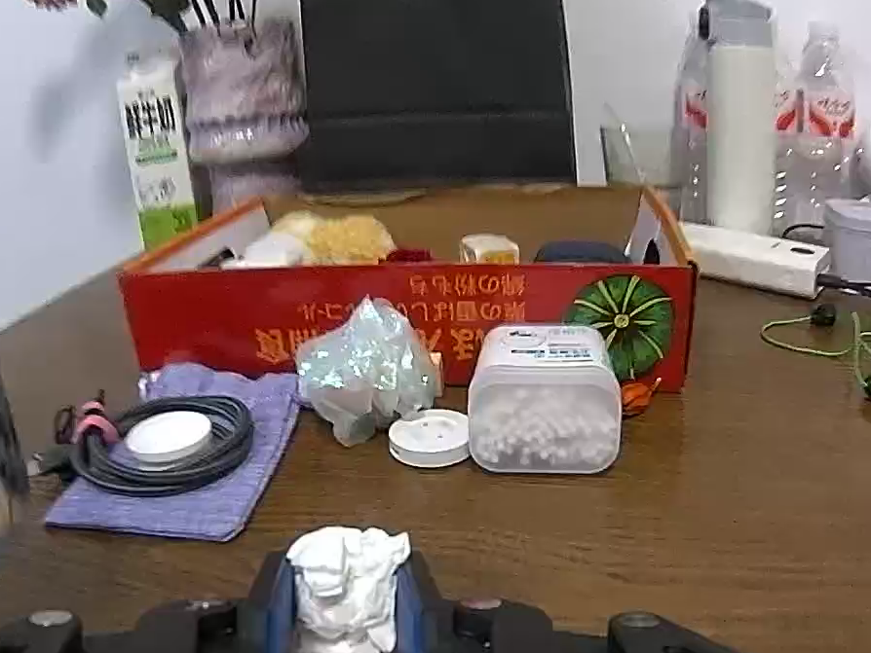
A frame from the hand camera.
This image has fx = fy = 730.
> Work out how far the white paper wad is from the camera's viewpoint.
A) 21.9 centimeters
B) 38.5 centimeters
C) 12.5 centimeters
C
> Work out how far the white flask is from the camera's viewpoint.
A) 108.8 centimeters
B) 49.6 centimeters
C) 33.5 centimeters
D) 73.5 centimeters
B
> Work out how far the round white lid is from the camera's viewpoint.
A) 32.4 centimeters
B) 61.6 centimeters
A
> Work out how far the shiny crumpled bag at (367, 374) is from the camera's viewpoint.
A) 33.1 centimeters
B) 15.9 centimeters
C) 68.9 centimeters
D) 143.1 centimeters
A
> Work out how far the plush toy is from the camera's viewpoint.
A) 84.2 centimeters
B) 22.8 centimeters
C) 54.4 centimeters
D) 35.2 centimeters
C
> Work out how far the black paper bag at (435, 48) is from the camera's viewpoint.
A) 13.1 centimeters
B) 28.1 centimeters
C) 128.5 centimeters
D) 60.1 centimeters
D
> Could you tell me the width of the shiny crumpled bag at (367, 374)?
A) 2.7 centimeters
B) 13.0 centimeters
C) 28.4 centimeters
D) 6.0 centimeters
D
